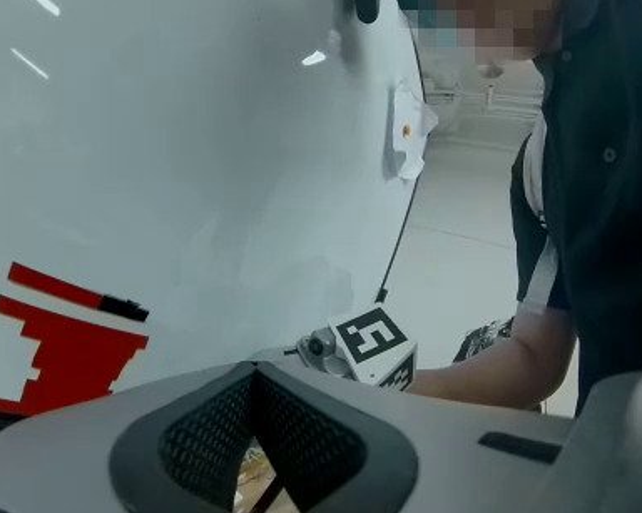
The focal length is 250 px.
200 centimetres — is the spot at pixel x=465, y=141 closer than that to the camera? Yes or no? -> no
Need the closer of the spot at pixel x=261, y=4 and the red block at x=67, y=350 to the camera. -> The closer one is the red block at x=67, y=350.
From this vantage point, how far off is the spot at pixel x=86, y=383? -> The camera is 11.6 centimetres from the spot at pixel x=86, y=383.
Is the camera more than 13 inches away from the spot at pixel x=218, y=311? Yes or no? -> no
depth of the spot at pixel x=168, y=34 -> I'd estimate 10.6 centimetres.
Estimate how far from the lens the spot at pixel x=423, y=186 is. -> It's roughly 249.7 centimetres from the lens.
